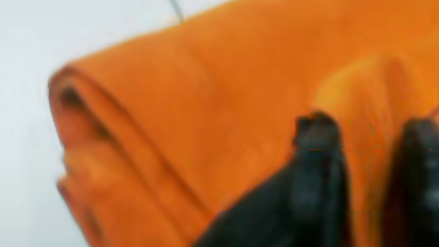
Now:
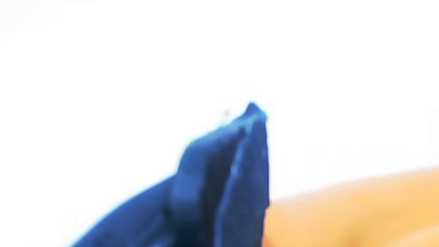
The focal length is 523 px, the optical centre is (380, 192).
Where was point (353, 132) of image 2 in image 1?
out of view
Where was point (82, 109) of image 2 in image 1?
out of view
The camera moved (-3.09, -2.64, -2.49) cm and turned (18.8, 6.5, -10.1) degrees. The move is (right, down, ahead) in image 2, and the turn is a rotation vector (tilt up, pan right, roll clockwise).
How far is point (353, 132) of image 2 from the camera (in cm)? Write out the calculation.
In image 1: out of view, so can't triangulate
Depth ≈ 22.1 cm
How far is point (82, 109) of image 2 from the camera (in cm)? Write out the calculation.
In image 1: out of view, so can't triangulate
Depth ≈ 16.0 cm
